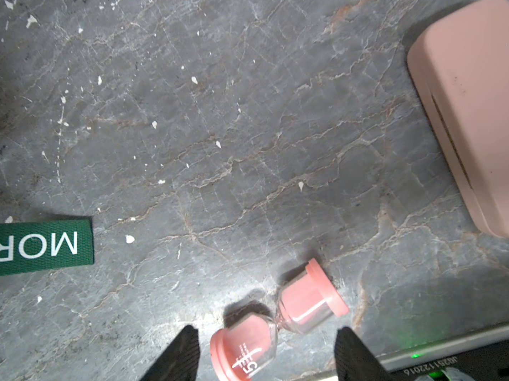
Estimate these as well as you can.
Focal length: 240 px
To aim at the pink case @ <496, 112>, where should the TCP go, across and up or down? [cm] Tell me briefly.
Answer:
Translate 16.1 cm right and 6.3 cm up.
What distance is the green tag @ <14, 249> from the robot's fingertips? [cm] Tell me briefly.
Answer:
roughly 22.3 cm
Along the approach vector, what's the offset from the TCP to the pink case @ <496, 112>? [cm] Tell me briefly.
Answer:
12.0 cm ahead.
